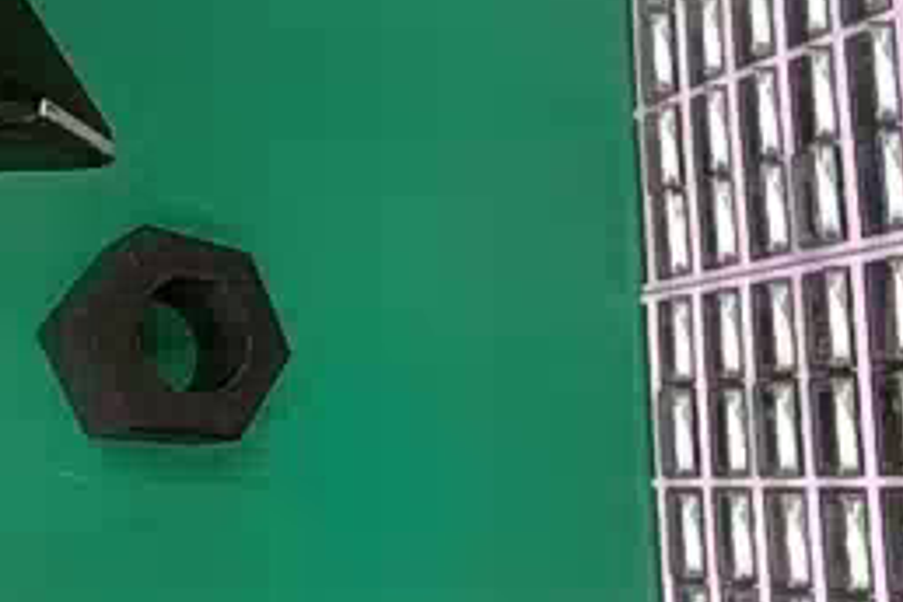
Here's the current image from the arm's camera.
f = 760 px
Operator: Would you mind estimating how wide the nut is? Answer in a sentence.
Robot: I'd estimate 9.8 centimeters.
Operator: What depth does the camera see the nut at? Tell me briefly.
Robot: Close to 29.6 centimeters.
